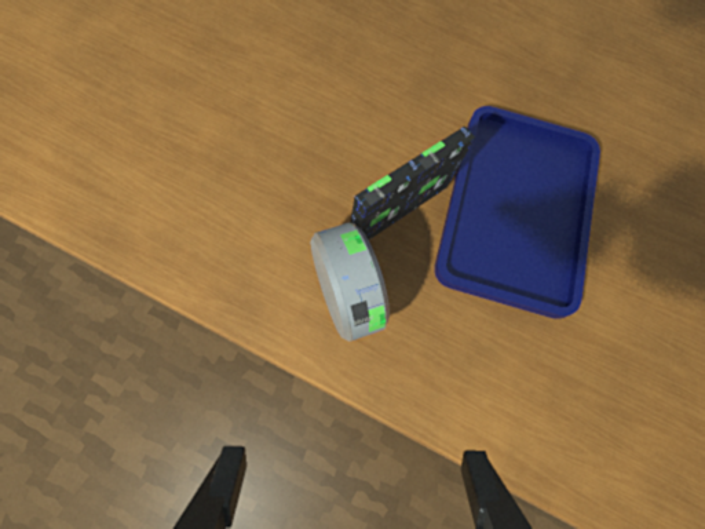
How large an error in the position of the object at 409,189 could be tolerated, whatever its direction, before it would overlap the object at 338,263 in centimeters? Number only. 0.4
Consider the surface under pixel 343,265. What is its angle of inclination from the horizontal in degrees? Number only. 2
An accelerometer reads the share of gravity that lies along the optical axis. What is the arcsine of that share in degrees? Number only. 71
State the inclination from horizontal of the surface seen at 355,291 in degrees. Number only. 24
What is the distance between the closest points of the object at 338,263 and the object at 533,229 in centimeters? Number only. 6.2
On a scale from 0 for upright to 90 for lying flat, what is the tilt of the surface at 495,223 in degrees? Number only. 90
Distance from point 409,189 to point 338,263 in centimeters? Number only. 9.0
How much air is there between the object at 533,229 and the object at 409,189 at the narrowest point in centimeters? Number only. 0.5
